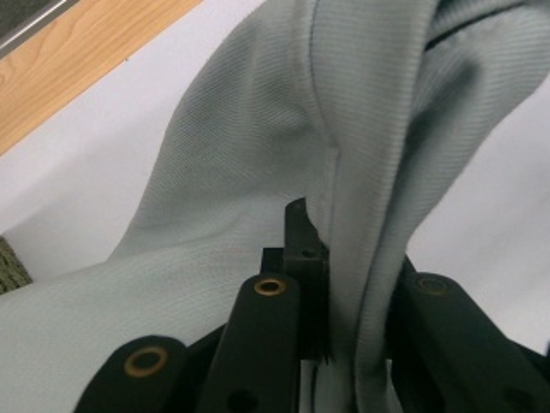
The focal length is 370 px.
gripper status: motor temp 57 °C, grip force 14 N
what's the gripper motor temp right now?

The gripper motor is at 57 °C.

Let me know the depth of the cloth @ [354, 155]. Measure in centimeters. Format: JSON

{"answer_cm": 7.2}

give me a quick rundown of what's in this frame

A black gripper is pinching a bunched-up pale grey-green fabric over a white surface, with a strip of light wood in one corner.

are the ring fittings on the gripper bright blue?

No, the rings on the gripper are a brassy gold colour.

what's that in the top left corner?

It's a strip of light brown wood or wood-look material, with a dark area beyond it.

